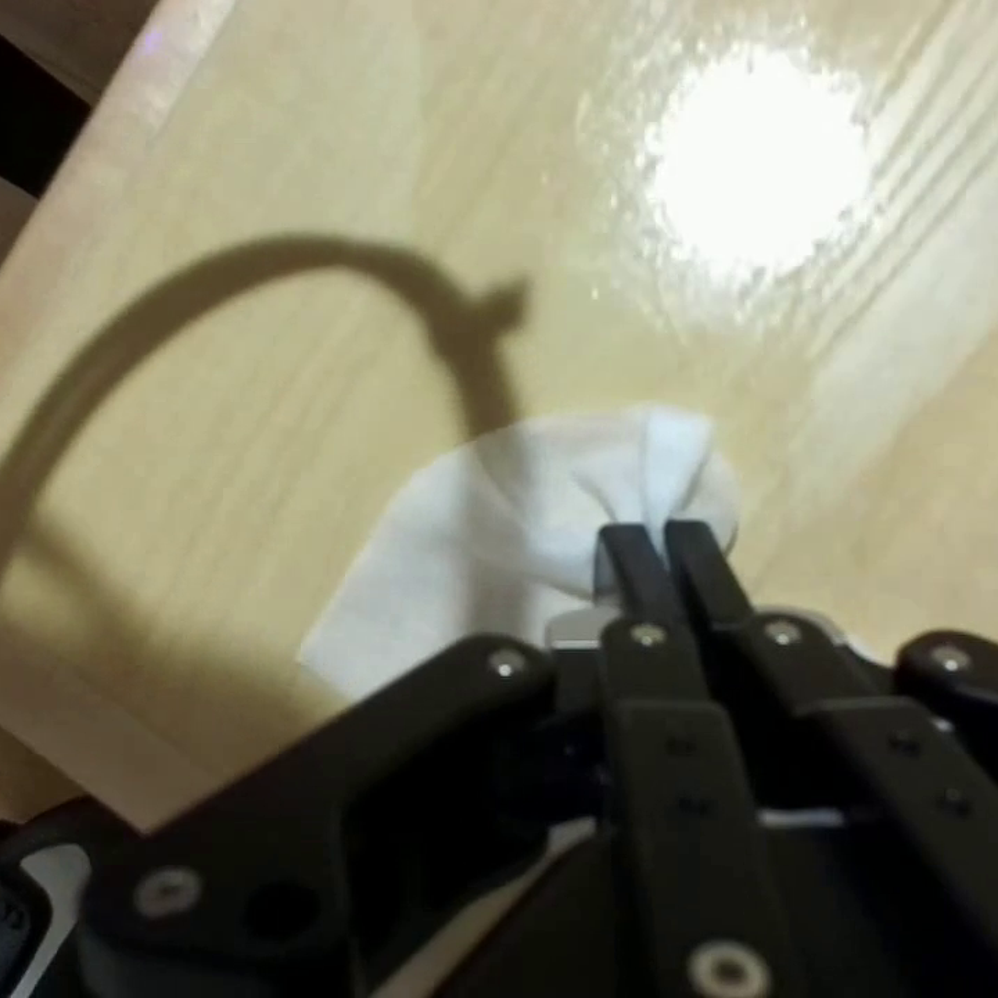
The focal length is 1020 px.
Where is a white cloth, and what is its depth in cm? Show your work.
Position in the image: (474, 563)
Endpoints: (303, 643), (711, 439)
Apparent size = √((711 − 303)² + (643 − 439)²) = 456 px
Actual size ≈ 8.1 cm
Distance = focal length × actual size ÷ apparent size = 1020 × 8.1 ÷ 456 = 18.1 cm
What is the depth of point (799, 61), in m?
0.176
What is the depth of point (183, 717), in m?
0.190
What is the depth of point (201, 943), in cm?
8.2
